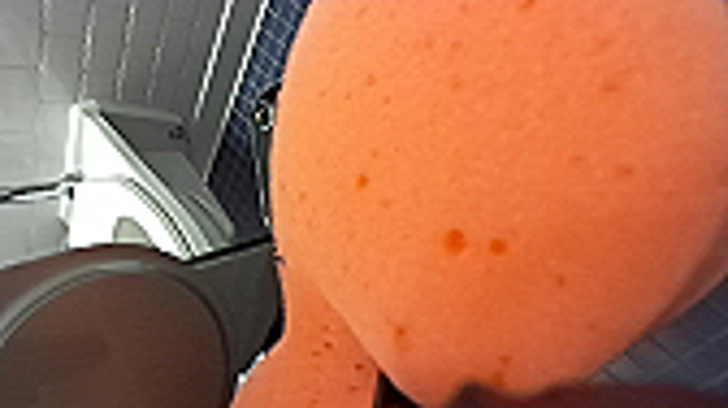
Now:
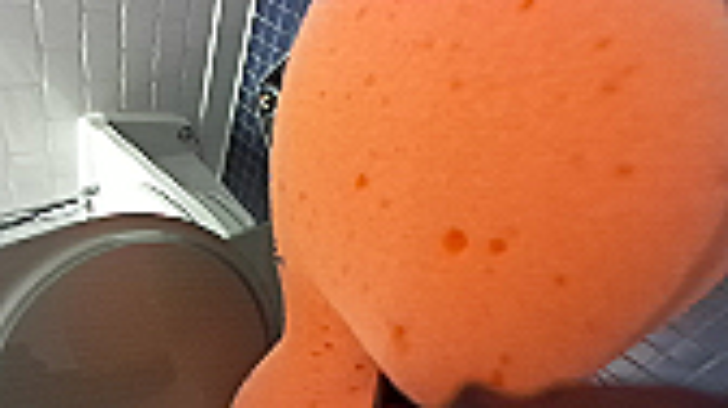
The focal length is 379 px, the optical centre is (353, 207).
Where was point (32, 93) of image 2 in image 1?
[27, 74]
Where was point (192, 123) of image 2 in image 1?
[185, 124]
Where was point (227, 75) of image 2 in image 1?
[226, 81]
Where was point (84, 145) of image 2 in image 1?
[74, 131]
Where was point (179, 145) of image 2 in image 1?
[169, 143]
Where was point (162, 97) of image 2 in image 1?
[159, 94]
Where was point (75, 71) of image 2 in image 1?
[76, 58]
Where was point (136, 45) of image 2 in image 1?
[140, 41]
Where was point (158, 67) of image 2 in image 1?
[159, 64]
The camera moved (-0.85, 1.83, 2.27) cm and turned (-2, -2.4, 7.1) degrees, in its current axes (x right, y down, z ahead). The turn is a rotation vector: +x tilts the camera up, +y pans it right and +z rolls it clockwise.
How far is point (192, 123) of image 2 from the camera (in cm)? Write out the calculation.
Same point in image 1: (185, 124)
Lens distortion: small
Corrected for the turn = (185, 124) rotated by (2, 2.4, -7.1) degrees = (193, 132)
Parallax in y = 132 - 123 = 9 px, too small to triangulate
Depth ≈ 109.8 cm
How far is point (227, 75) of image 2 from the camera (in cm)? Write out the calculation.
Same point in image 1: (226, 81)
Lens distortion: small
Corrected for the turn = (226, 81) rotated by (2, 2.4, -7.1) degrees = (227, 84)
Parallax in y = 84 - 75 = 9 px, too small to triangulate
Depth ≈ 107.4 cm
